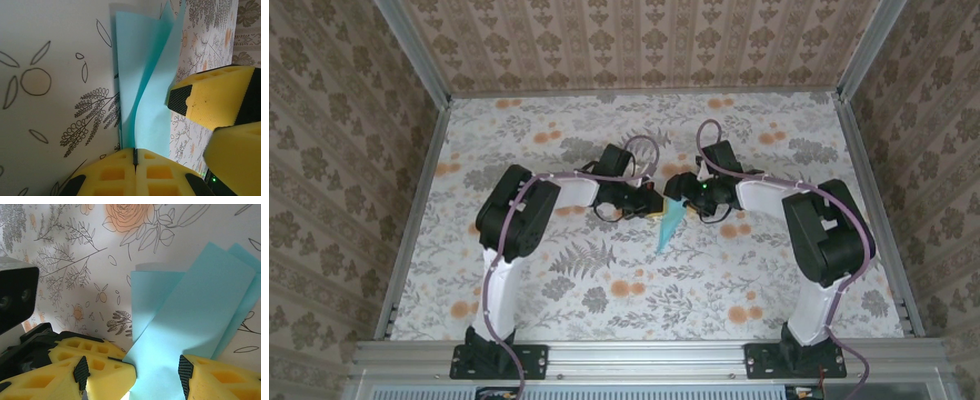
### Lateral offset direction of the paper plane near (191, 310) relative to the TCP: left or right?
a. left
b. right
b

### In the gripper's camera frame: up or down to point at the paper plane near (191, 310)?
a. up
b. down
a

